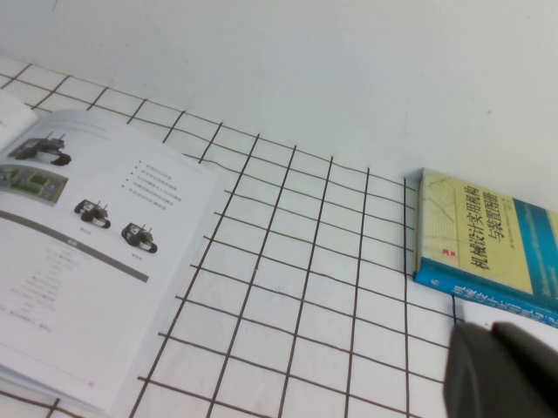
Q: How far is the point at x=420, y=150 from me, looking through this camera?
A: Roughly 0.621 m.
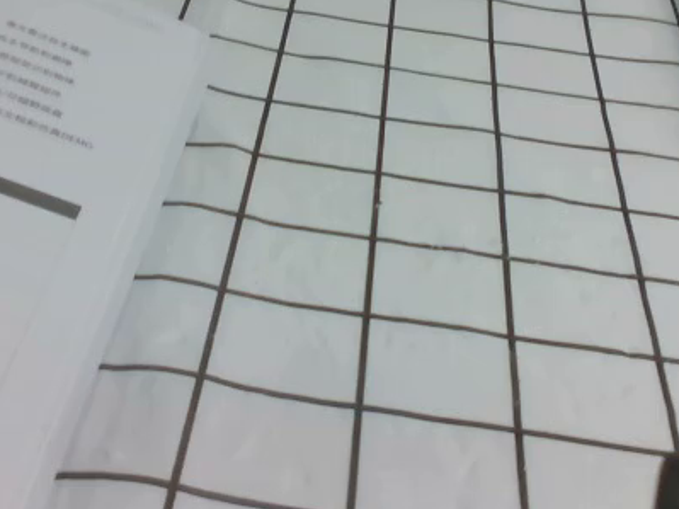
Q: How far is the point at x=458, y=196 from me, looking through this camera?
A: Roughly 0.389 m.
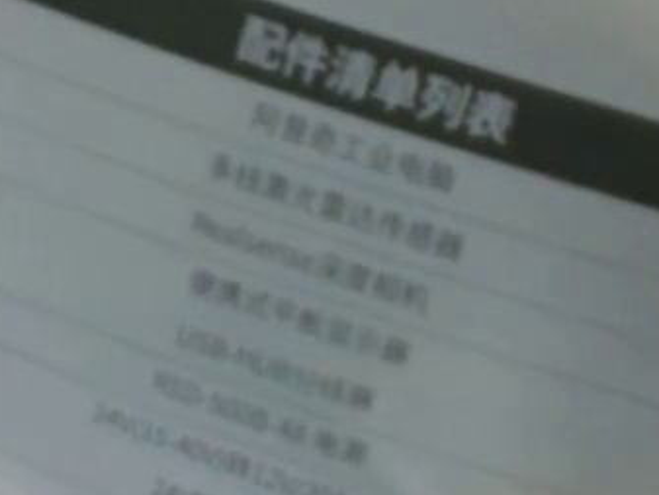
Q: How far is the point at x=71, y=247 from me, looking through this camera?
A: Roughly 0.111 m.
